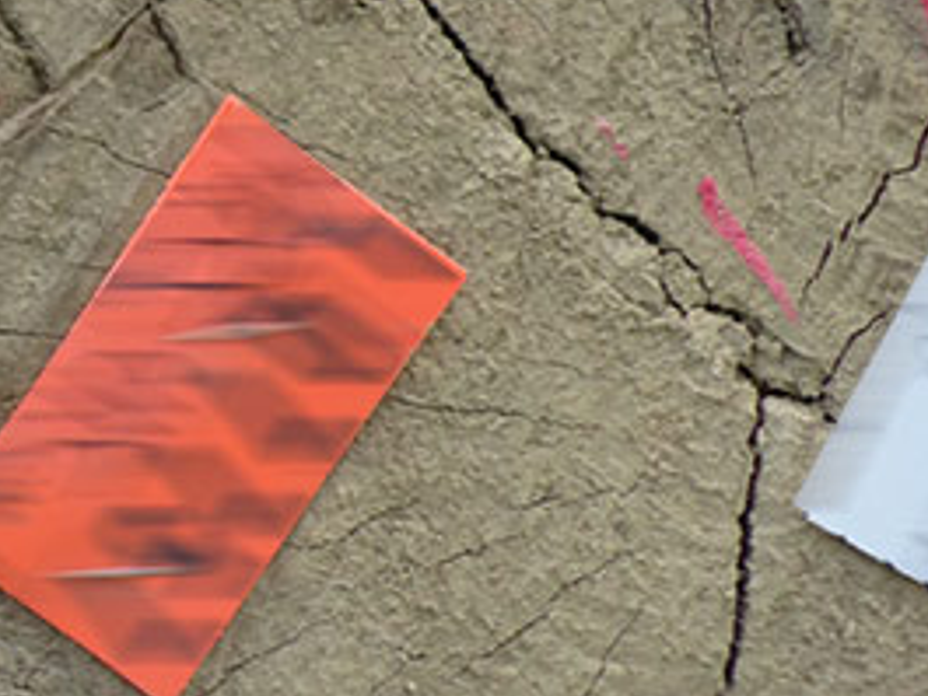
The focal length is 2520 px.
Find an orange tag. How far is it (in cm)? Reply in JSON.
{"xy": [201, 400], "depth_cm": 36.6}
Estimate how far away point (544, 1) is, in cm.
36.9
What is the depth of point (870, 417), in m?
0.38
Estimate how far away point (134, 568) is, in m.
0.37
